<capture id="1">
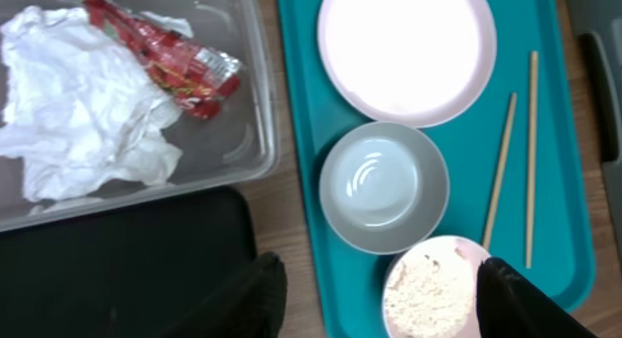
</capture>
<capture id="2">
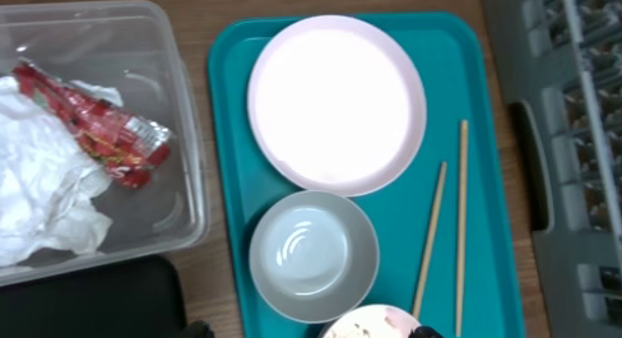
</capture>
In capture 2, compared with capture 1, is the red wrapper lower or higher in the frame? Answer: lower
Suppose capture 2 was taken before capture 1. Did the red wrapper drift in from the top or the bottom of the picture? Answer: the bottom
